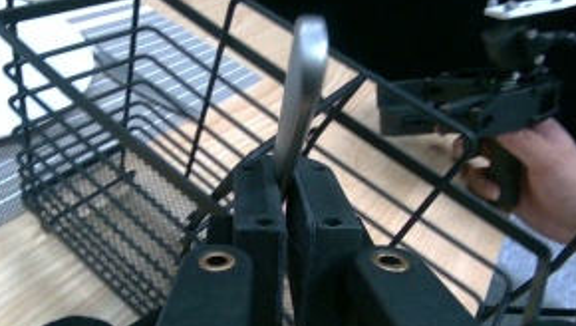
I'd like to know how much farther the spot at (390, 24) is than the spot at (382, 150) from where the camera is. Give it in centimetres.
105.3 cm
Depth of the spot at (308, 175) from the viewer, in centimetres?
10.1 cm
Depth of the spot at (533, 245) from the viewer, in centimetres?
16.2 cm
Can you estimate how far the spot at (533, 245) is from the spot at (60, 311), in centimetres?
21.1 cm
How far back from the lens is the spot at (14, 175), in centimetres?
24.9 cm
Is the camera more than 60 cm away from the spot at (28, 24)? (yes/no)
no
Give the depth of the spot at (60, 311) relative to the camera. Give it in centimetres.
20.4 cm
